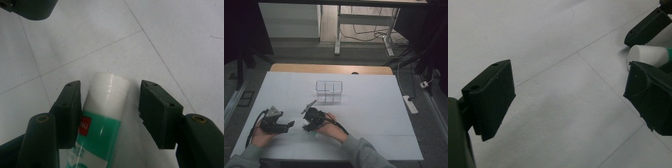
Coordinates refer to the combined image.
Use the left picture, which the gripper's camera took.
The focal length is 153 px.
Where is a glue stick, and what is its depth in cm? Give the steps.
Pixel: (103, 118)
Edge pixels: (81, 118), (119, 128)
Apparent size = √((119 - 81)² + (128 - 118)²) = 39 px
Actual size ≈ 2.3 cm
Depth = focal length · actual size / apparent size = 153 · 2.3 / 39 = 9.0 cm
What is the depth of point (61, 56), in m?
0.124
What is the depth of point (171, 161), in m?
0.099
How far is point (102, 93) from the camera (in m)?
0.088
